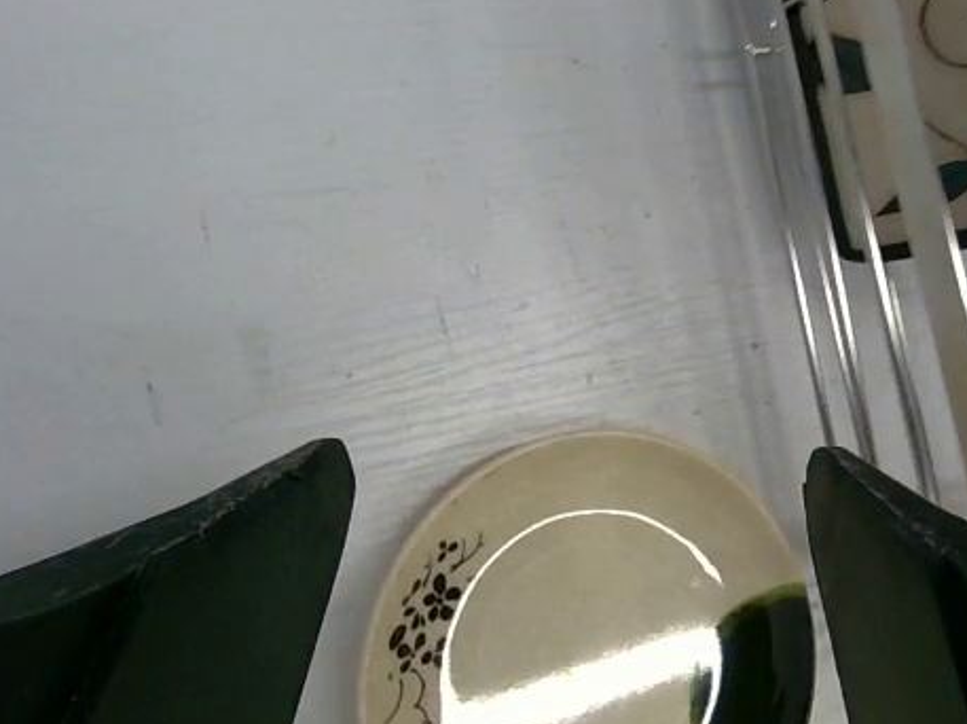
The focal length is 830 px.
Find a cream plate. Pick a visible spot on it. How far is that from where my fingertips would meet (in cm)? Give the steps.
Where the fingertips would meet: pixel (574, 463), depth ≈ 14.9 cm
Cream plate: pixel (589, 659), depth ≈ 27.4 cm
Forward = object depth - fingertip depth = 27.4 - 14.9 = 12.5 cm
Right of the fingertips ≈ 0.0 cm
Down from the fingertips ≈ 7.9 cm
Straight-line distance = √(forward² + right² + down²) = √(12.5² + 0.0² + 7.9²) = 14.8 cm
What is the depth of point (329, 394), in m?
0.255
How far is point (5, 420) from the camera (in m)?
0.224
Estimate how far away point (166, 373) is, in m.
0.240
